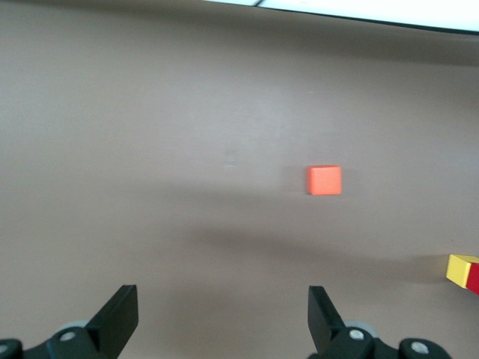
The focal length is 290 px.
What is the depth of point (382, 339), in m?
0.590
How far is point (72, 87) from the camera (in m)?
0.542
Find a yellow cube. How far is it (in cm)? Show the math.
Location: (459, 263)
Edges: (453, 281), (466, 255)
Size in the image = sqrt((466 - 453)^2 + (281 - 255)^2) = 29 px
True size: about 5.5 cm
Distance from the camera = focal length * true size / size in the image = 290 * 5.5 / 29 = 55.0 cm
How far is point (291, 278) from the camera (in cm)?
57.9
